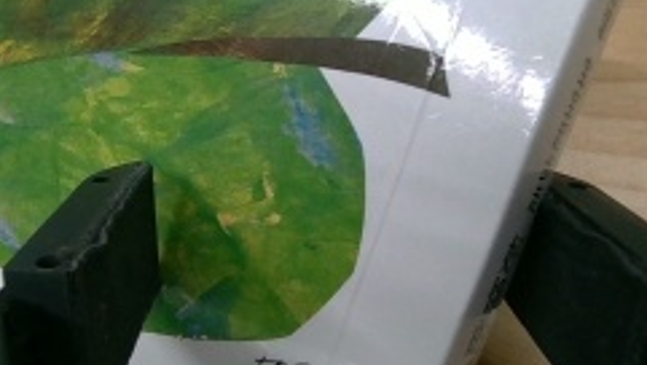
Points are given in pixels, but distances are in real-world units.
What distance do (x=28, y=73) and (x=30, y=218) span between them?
1.10 inches

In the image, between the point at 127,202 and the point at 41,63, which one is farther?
the point at 41,63

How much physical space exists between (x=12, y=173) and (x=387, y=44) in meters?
0.074

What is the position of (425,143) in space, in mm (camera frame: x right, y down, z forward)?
(14, -5, 82)

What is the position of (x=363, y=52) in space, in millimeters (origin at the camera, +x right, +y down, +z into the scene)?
(6, -19, 86)

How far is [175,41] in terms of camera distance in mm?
96

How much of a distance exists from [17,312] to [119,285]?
0.046 ft

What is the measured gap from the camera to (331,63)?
87mm

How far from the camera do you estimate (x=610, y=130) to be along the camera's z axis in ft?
0.458

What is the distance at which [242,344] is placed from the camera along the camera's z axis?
87 mm

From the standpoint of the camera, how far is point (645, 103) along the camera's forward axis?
141 millimetres

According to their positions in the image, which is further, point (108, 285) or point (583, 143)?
point (583, 143)

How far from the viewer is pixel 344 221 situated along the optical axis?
8.5 cm

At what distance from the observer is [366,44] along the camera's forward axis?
0.086 m

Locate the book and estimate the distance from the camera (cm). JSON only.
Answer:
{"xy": [119, 22], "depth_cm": 10.0}

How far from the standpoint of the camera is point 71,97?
0.336ft

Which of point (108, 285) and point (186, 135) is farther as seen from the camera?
point (186, 135)
